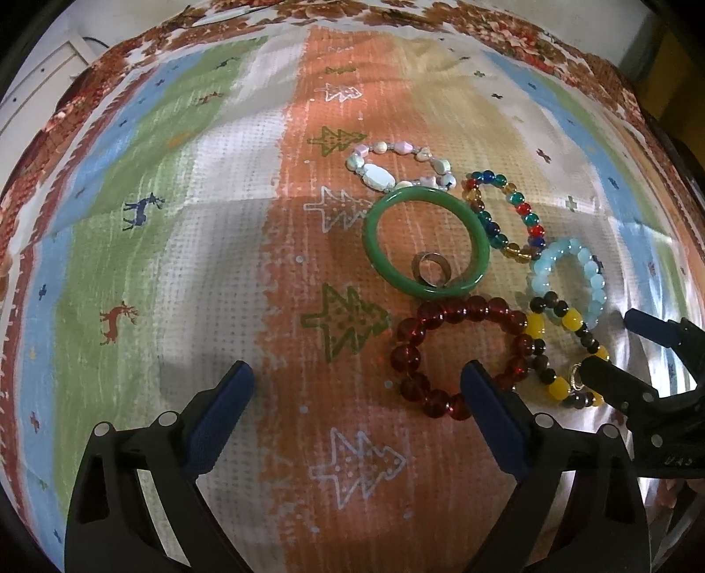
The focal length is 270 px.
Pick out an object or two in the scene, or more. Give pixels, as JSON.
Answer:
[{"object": "red bracelet", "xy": [463, 356]}]

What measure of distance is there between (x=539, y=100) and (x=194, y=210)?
0.44 meters

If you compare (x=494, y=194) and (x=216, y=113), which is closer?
(x=494, y=194)

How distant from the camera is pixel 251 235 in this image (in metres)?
0.14

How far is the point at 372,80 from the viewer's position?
21.3cm

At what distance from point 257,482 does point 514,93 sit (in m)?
0.45

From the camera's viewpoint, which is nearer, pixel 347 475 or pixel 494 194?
pixel 347 475

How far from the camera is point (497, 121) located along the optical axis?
0.659 feet

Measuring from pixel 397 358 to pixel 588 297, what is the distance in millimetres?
149

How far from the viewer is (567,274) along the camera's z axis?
14.4 cm

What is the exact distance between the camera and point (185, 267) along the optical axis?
0.13 meters

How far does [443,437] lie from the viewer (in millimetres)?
108

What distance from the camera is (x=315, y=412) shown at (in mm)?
107

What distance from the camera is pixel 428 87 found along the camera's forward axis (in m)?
0.22

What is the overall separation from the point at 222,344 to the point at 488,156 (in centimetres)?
22.1

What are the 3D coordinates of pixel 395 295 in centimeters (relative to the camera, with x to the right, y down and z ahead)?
(1.9, 0.2, 13.4)

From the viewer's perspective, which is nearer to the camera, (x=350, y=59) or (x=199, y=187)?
(x=199, y=187)

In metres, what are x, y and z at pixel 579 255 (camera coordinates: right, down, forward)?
(0.164, -0.026, 0.149)
